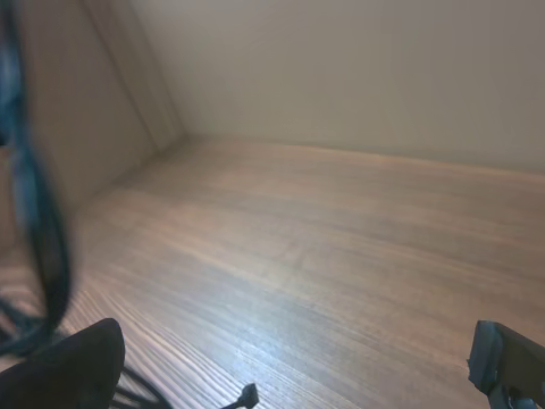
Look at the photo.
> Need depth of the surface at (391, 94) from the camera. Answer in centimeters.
approximately 66.3 cm
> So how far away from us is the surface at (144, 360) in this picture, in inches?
approximately 19.8 in
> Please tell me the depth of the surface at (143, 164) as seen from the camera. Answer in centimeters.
approximately 106.2 cm
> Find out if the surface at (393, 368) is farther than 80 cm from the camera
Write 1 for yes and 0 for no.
0
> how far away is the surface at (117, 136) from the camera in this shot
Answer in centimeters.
approximately 101.7 cm
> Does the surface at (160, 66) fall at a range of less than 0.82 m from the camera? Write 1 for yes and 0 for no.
0
